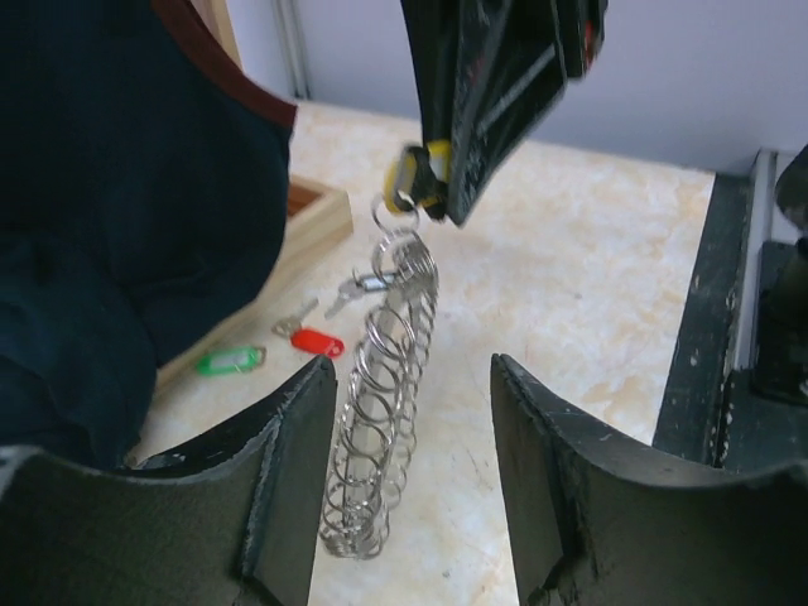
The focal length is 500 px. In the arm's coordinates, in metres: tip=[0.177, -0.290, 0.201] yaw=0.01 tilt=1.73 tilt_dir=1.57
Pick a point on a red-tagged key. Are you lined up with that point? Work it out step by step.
Red-tagged key: at (307, 340)
Going straight down, the gripper lands at: (440, 596)
Offset right in the picture ≈ -0.105 m
Offset up in the picture ≈ 0.194 m
Picture right, in the arm's axes = (cos(yaw), sin(yaw)) = (cos(0.01), sin(0.01)) = (1.000, 0.010)
Picture up, in the arm's axes = (-sin(yaw), cos(yaw)) = (-0.010, 1.000)
Move = offset right × picture right + offset up × picture up = -0.105 × (1.000, 0.010) + 0.194 × (-0.010, 1.000) = (-0.107, 0.193) m
Target = tip + move = (0.177, -0.290) + (-0.107, 0.193) = (0.070, -0.097) m
Length of the move = √((-0.107)² + 0.193²) = 0.221 m
Lined up (within 0.02 m)? 0.221 ≥ 0.02, so no
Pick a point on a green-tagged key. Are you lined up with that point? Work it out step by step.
Green-tagged key: at (243, 359)
Going straight down, the gripper lands at: (440, 596)
Offset right in the picture ≈ -0.155 m
Offset up in the picture ≈ 0.175 m
Picture right, in the arm's axes = (cos(yaw), sin(yaw)) = (cos(0.01), sin(0.01)) = (1.000, 0.010)
Picture up, in the arm's axes = (-sin(yaw), cos(yaw)) = (-0.010, 1.000)
Move = offset right × picture right + offset up × picture up = -0.155 × (1.000, 0.010) + 0.175 × (-0.010, 1.000) = (-0.157, 0.173) m
Target = tip + move = (0.177, -0.290) + (-0.157, 0.173) = (0.020, -0.117) m
Length of the move = √((-0.157)² + 0.173²) = 0.234 m
Lined up (within 0.02 m)? 0.234 ≥ 0.02, so no
